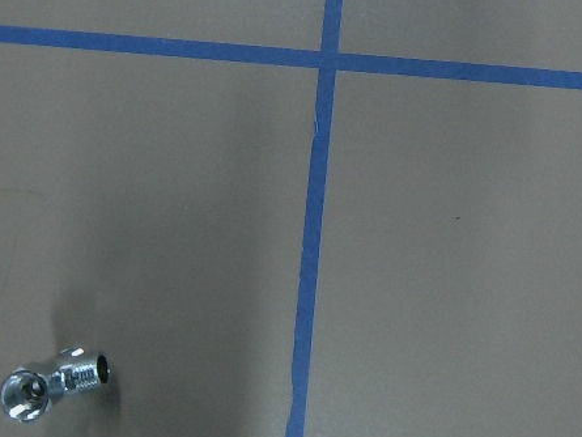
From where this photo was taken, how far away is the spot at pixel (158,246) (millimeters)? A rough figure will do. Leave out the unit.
350
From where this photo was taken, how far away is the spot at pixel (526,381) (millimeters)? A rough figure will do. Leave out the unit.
337
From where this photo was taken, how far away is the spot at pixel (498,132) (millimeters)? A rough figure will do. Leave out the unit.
336
